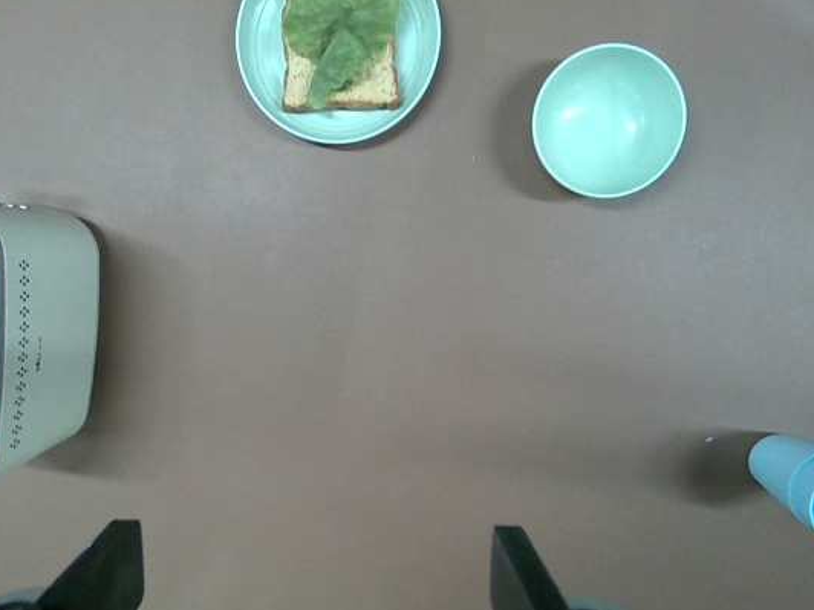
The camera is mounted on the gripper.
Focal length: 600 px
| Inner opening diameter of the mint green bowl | 12 centimetres |
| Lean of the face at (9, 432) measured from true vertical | 1° |
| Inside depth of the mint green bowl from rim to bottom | 4 centimetres |
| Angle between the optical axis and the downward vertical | 5° |
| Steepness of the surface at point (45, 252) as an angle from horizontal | 89° |
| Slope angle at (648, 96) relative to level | 53° |
